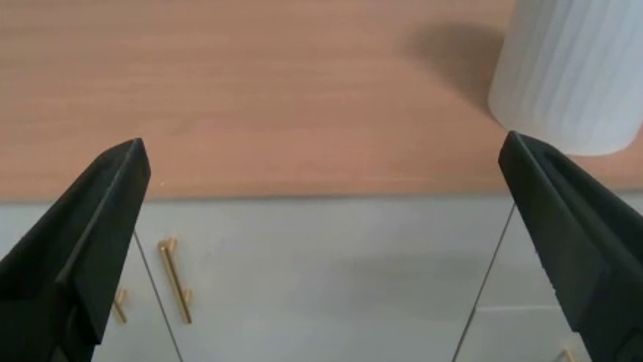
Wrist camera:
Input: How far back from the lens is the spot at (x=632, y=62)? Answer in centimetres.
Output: approx. 40.1 centimetres
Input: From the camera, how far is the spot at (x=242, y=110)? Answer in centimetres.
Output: approx. 51.0 centimetres
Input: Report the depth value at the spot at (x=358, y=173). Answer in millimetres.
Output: approx. 436 millimetres
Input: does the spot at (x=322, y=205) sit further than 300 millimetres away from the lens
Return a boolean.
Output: true
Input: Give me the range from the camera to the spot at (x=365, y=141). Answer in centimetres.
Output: approx. 47.3 centimetres
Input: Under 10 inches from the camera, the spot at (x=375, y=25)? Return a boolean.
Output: false
